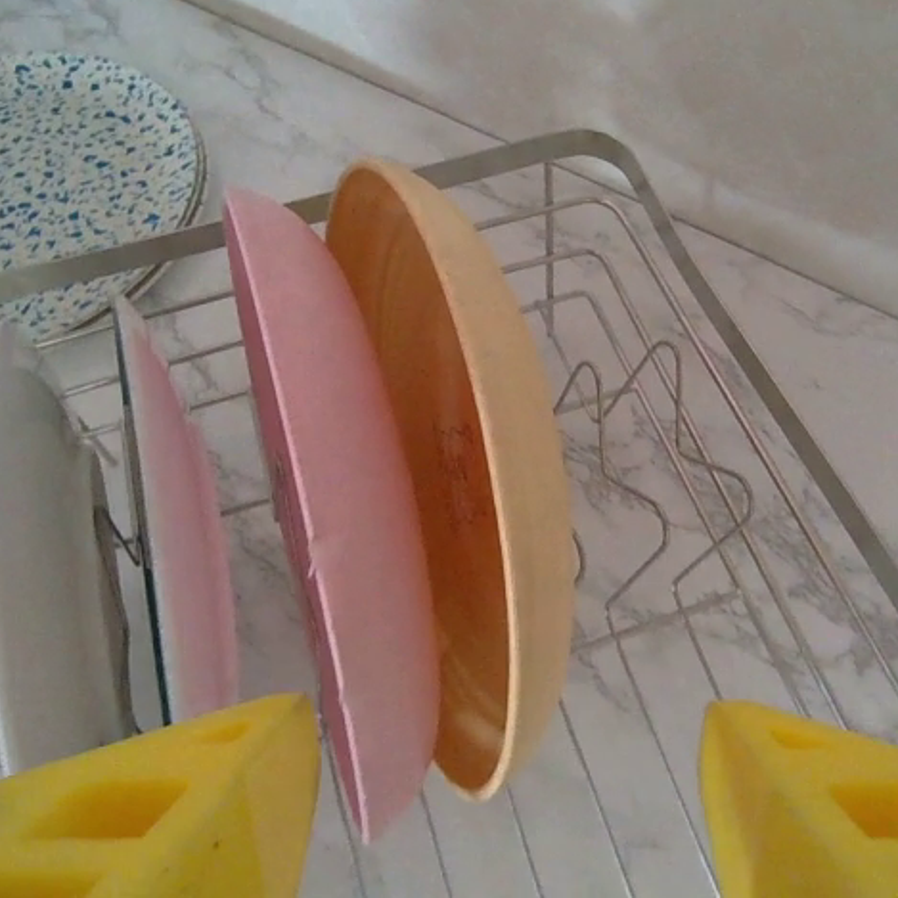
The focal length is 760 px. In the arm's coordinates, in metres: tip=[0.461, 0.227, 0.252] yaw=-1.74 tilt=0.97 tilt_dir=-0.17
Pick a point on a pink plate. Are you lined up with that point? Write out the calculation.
Pink plate: at (324, 517)
Spot straight below the gripper: (507, 843)
Gap right in the image ≈ -0.037 m
Gap up in the image ≈ 0.048 m
Image right, in the arm's axes = (cos(yaw), sin(yaw)) = (cos(-1.74), sin(-1.74)) = (-0.168, -0.986)
Image up, in the arm's axes = (-sin(yaw), cos(yaw)) = (0.986, -0.168)
Move = gap right · image right + gap up · image up = -0.037 · (-0.168, -0.986) + 0.048 · (0.986, -0.168) = (0.054, 0.028) m
New position = tip + move = (0.461, 0.227) + (0.054, 0.028) = (0.515, 0.255) m
Length of the move = √(0.054² + 0.028²) = 0.061 m
Lined up (within 0.02 m)? 0.061 ≥ 0.02, so no
